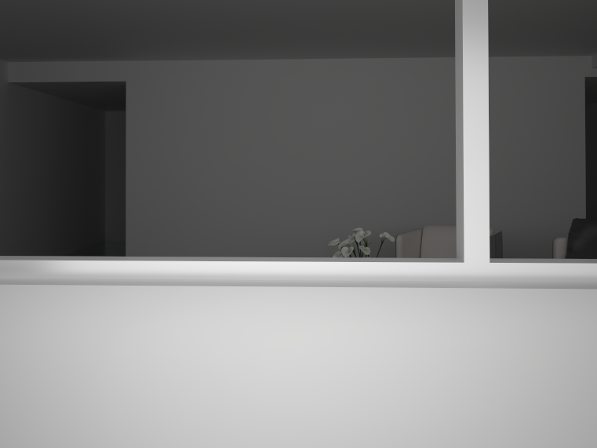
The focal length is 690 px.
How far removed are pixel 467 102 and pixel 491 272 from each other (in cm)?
55

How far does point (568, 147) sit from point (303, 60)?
3.12m

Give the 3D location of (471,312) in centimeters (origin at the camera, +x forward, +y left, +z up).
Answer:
(258, -62, -32)

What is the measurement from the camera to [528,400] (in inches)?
102

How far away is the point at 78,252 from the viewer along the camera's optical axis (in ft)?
33.8

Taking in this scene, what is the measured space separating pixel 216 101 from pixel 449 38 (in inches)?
107

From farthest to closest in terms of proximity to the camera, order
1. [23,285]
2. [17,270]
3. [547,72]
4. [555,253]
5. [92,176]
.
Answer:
[92,176] > [547,72] > [555,253] > [23,285] > [17,270]

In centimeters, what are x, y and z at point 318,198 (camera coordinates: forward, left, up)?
(792, -23, 29)

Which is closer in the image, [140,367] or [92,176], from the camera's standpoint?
[140,367]

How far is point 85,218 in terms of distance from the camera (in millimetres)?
10843

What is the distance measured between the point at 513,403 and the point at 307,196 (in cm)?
544

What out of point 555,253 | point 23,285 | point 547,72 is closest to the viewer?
point 23,285

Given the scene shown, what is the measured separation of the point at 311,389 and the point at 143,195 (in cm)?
571

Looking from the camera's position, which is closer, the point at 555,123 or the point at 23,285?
the point at 23,285

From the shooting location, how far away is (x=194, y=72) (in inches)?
308

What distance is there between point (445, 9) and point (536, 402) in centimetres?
369

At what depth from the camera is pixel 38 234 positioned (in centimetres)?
893

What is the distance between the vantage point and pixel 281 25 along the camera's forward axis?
19.5ft

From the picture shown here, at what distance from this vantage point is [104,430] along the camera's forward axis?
2.62 meters

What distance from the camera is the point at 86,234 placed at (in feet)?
35.9

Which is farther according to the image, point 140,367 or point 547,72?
point 547,72

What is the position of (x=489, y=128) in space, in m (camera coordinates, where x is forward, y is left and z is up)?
(7.84, -2.16, 1.08)

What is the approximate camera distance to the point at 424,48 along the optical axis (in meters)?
7.17
